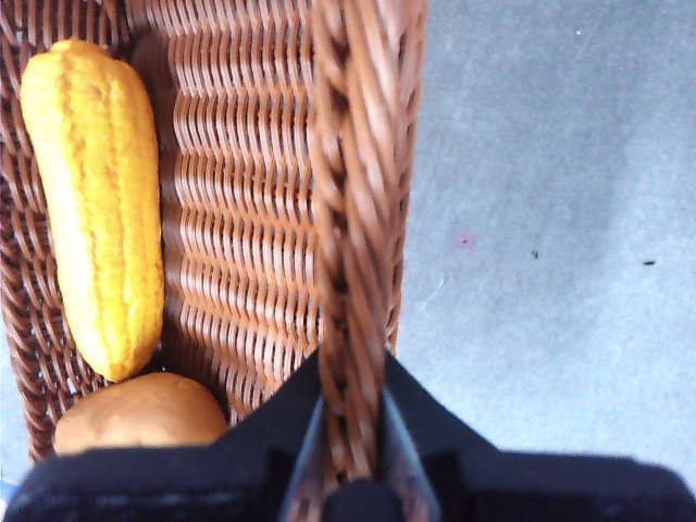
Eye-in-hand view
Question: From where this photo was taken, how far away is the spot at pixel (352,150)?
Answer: 0.091 metres.

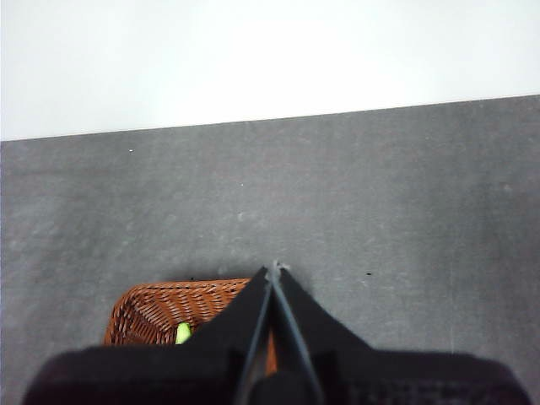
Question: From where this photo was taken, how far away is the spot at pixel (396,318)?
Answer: 0.424 metres.

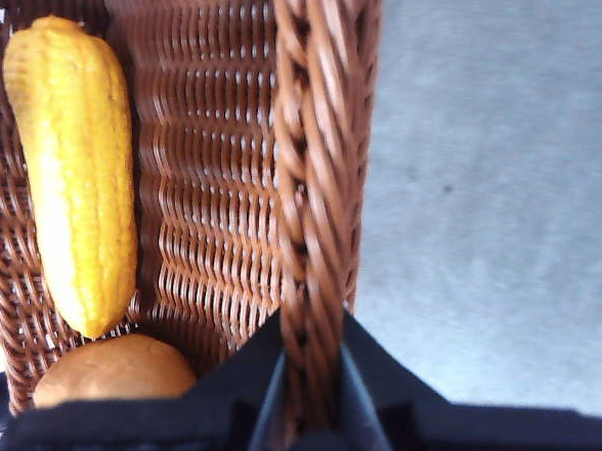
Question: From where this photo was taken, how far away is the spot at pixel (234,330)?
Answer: 0.190 metres.

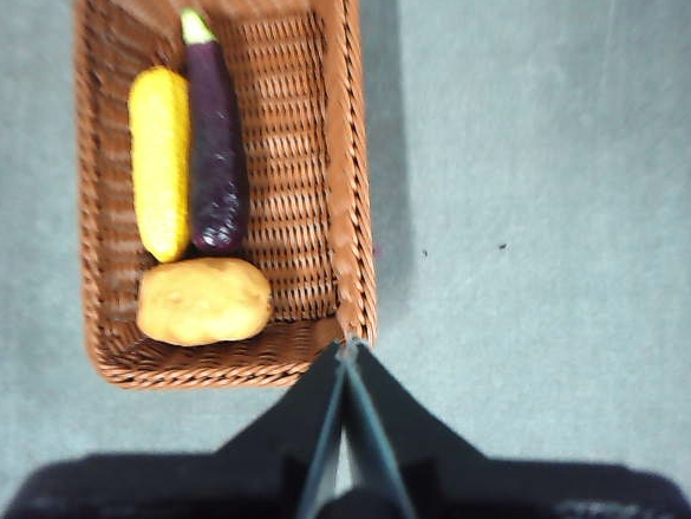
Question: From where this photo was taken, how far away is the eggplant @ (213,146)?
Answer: 0.347 metres.

